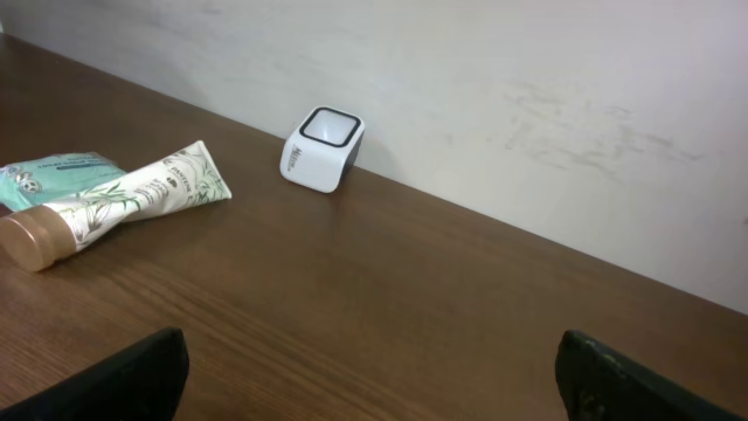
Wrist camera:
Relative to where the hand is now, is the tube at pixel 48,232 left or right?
left

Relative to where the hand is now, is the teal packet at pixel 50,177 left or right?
left

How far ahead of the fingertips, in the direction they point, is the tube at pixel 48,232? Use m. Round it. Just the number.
0.19

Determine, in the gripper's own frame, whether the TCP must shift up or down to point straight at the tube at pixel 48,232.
down

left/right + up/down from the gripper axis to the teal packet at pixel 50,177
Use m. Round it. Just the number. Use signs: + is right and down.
-0.30, 0.05

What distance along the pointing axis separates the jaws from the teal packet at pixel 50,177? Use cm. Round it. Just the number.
26

